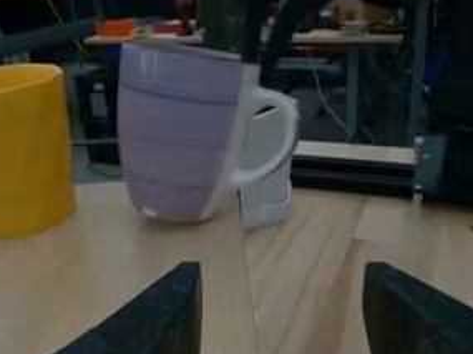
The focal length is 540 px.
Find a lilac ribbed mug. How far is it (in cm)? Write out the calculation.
Location: (186, 132)
Opposite edges: (208, 49), (208, 216)
Size in pixels = 216 - 49 = 167 px
Actual size ~ 10.7 cm
Distance from the camera = focal length * actual size / size in pixels = 540 * 10.7 / 167 = 34.6 cm
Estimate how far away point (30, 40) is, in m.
3.52
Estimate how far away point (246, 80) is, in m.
0.32
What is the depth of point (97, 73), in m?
3.10
